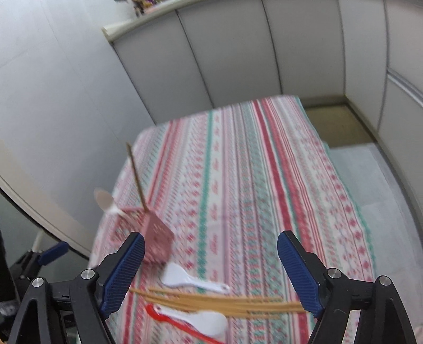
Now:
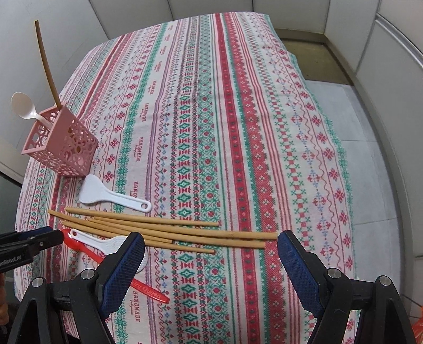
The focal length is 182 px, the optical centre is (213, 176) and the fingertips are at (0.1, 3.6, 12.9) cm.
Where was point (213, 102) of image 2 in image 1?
[270, 204]
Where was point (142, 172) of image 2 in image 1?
[219, 263]
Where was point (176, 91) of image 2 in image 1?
[238, 193]
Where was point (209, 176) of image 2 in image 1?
[273, 265]
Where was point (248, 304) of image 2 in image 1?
out of view
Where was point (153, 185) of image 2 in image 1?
[230, 272]
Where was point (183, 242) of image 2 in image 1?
[255, 312]
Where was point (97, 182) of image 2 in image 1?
[179, 269]
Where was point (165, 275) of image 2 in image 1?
[241, 336]
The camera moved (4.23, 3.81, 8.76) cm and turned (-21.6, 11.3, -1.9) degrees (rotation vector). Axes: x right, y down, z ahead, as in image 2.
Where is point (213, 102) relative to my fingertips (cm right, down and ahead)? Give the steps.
Match in image 1: (270, 204)
Lens distortion: too large to triangulate
Depth by eye ≈ 26.1 cm
Right of the camera ≈ 0.1 cm
Down from the camera ≈ -11.1 cm
From the fingertips = (right, down, depth) - fingertips = (0.1, -11.1, 26.1) - (0.1, 3.6, 12.9) = (0.0, -14.7, 13.2) cm
Is that point where the fingertips would close? no
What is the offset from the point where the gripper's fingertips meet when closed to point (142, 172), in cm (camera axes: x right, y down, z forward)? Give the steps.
Match in image 1: (219, 263)
Lens distortion: too large to triangulate
Depth by eye ≈ 22.7 cm
Right of the camera ≈ -9.3 cm
Down from the camera ≈ -0.5 cm
From the fingertips = (right, down, depth) - fingertips = (-9.3, -0.5, 22.7) - (0.1, 3.6, 12.9) = (-9.4, -4.1, 9.8) cm
Is that point where the fingertips would close? no
